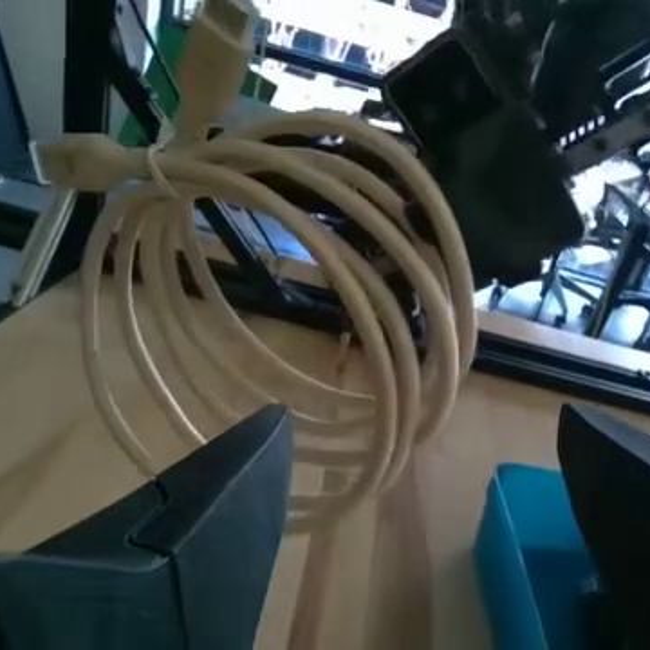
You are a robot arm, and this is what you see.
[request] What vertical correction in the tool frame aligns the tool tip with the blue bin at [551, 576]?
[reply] down by 271 millimetres
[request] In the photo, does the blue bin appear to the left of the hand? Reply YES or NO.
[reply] NO
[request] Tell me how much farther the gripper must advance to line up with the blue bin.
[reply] around 244 millimetres
